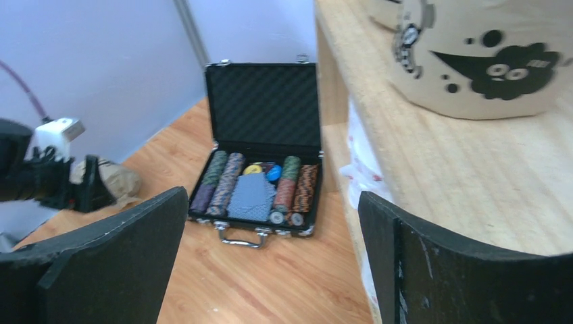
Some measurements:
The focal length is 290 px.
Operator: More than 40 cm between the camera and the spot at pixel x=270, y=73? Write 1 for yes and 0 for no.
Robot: 1
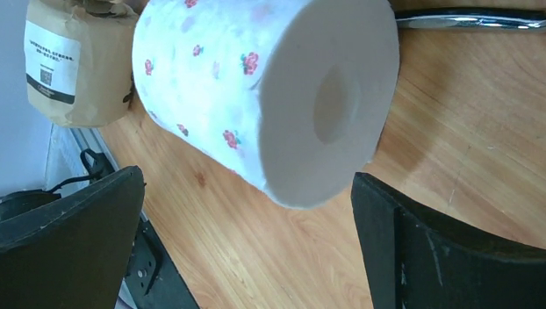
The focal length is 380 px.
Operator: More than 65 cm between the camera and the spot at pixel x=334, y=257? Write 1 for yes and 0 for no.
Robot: 0
